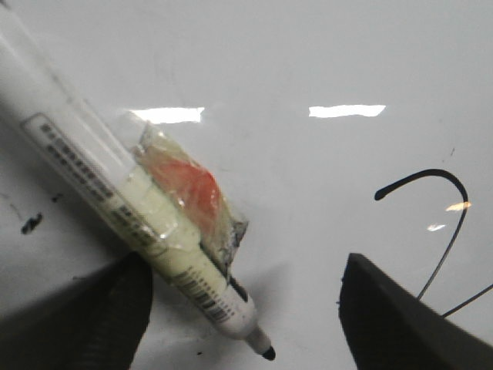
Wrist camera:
**Along the gripper frame's vertical axis, how far is the marker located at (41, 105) from where the gripper points (mm)?**
Moving 57 mm up aligns it.

**The marker — left of the gripper or not? True or false?**
True.

